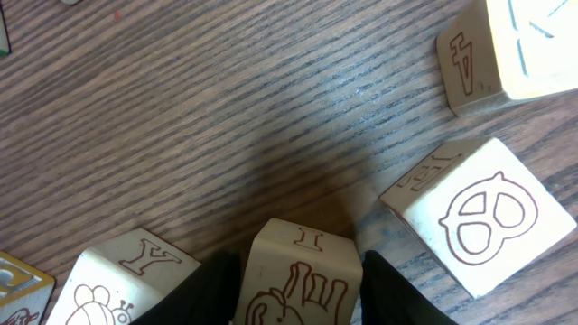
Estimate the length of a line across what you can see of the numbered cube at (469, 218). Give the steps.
Physical size ≈ 3.0 cm
Edge pixels: (433, 253), (525, 167)
Size in pixels = sqrt((525 - 433)^2 + (253 - 167)^2) = 126 px
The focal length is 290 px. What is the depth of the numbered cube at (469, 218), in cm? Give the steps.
Distance = focal length * physical size / size in pixels = 290 * 3.0 / 126 = 6.9 cm
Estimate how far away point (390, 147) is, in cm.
10.3
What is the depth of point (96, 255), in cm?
8.6
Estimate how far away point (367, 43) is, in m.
0.103
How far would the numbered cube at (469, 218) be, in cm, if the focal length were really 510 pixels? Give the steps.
Distance = focal length * physical size / size in pixels = 510 * 3.0 / 126 = 12.1 cm
